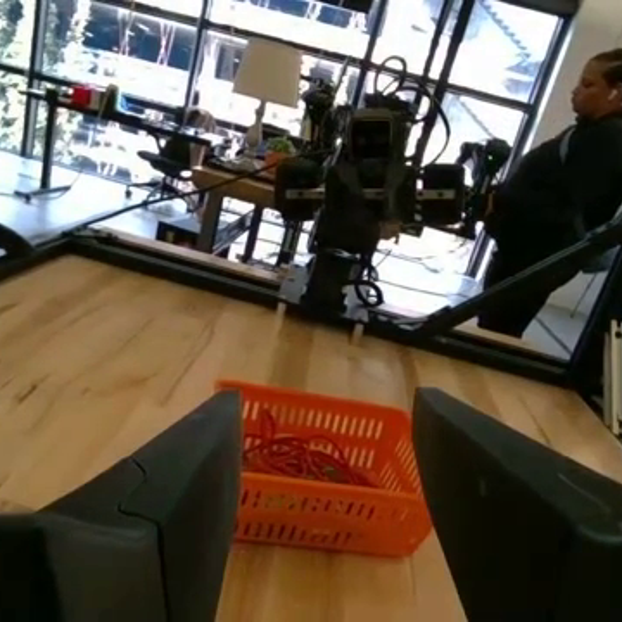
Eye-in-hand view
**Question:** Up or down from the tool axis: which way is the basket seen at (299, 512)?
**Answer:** down

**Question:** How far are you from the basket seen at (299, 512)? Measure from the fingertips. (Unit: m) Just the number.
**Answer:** 0.24

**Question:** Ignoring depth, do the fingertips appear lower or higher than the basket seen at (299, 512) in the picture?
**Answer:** higher

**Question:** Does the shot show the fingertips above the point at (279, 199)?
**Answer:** no

